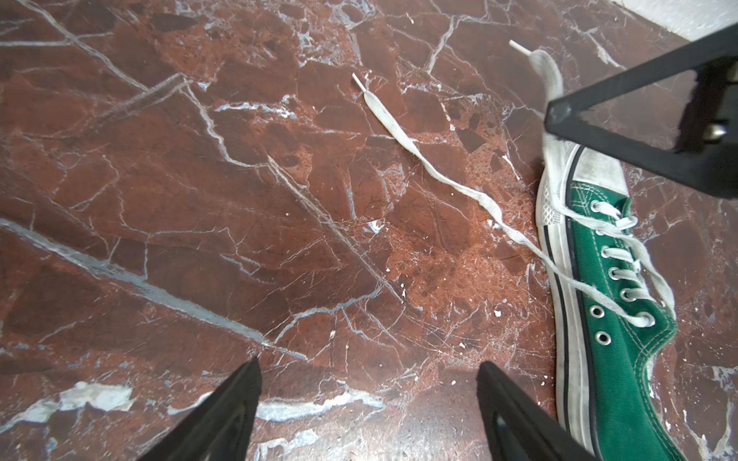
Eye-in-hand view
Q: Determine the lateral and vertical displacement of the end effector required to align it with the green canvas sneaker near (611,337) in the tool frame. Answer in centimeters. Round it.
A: It's 18 centimeters right and 6 centimeters down in the gripper's frame.
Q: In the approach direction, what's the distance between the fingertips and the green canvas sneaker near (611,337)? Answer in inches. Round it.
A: Roughly 3 inches.
